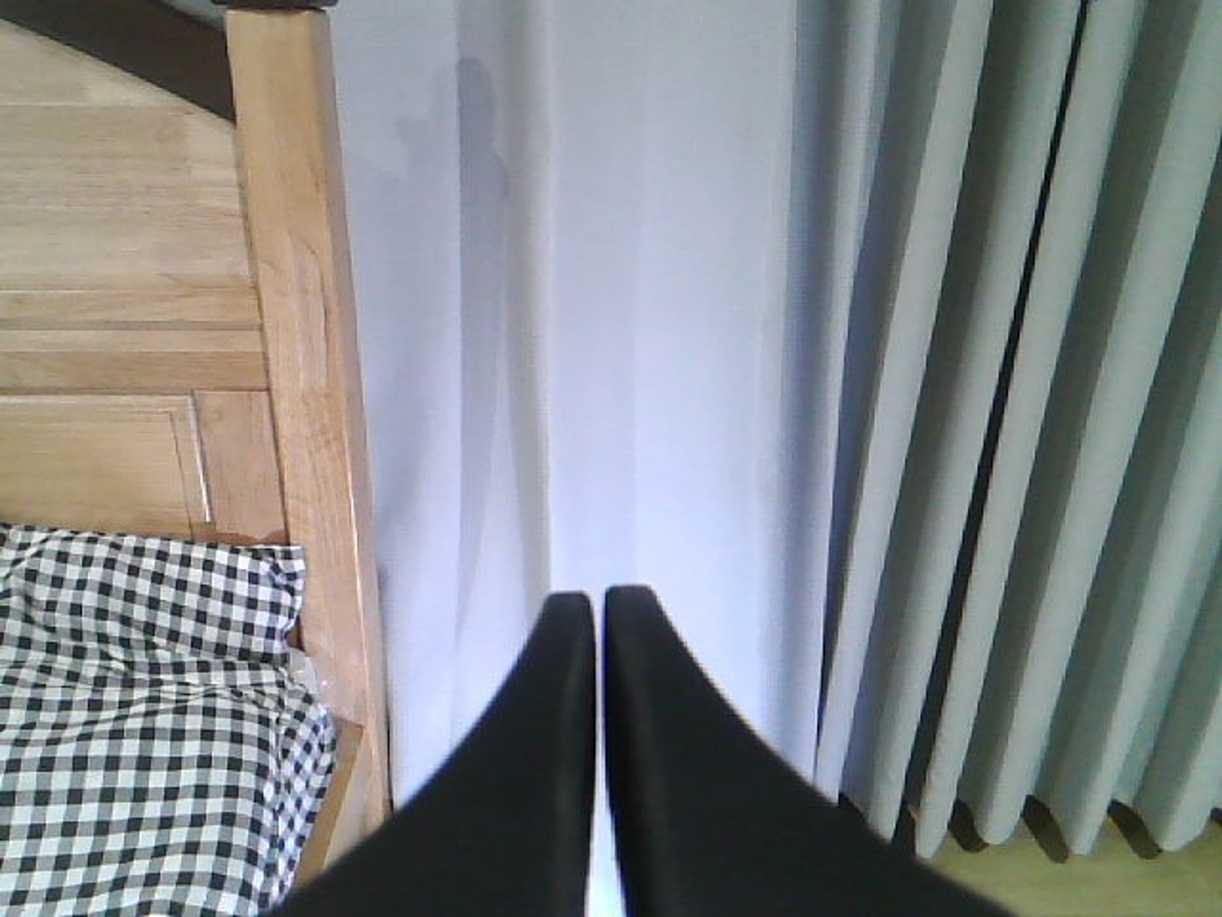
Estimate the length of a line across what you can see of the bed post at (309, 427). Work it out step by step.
Physical size ~ 7.2 cm
Edge pixels: (277, 431), (363, 423)
Size in the image = sqrt((363 - 277)**2 + (431 - 423)**2) = 86 px
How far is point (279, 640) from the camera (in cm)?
83.3
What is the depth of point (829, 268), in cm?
95.0
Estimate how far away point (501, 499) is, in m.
0.940
